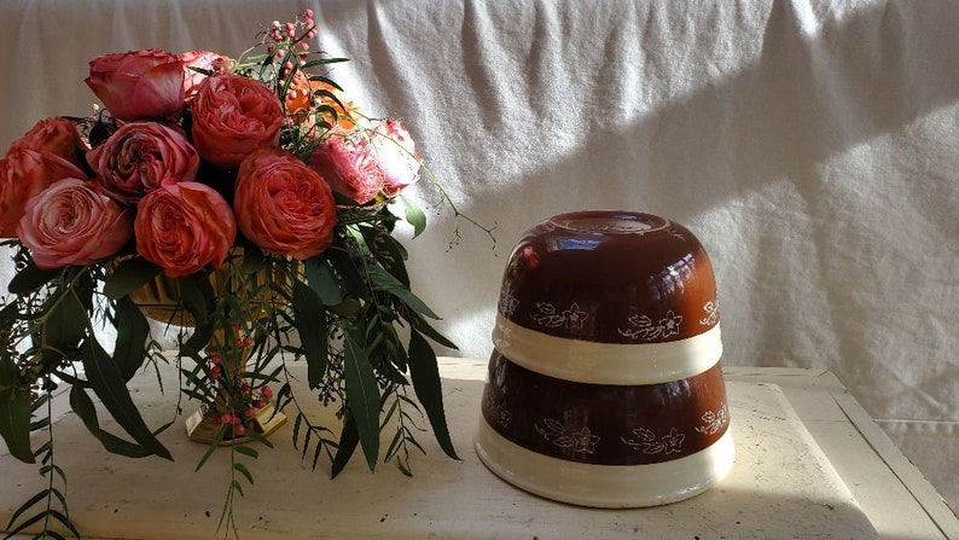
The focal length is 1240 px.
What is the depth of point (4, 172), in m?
0.951
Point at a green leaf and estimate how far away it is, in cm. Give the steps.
Pixel: (362, 395)
Endpoints: (352, 330), (375, 468)
Apparent size = sqrt((375 - 352)^2 + (468 - 330)^2) = 140 px
Physical size ≈ 11.1 cm
Depth = focal length * physical size / apparent size = 1240 * 11.1 / 140 = 98.3 cm
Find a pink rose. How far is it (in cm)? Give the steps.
Pixel: (74, 225)
Endpoints: (17, 228), (132, 220)
Apparent size = sqrt((132 - 17)^2 + (228 - 220)^2) = 115 px
Physical size ≈ 8.6 cm
Depth = focal length * physical size / apparent size = 1240 * 8.6 / 115 = 92.7 cm
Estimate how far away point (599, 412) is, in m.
1.002
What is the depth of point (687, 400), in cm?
102.1
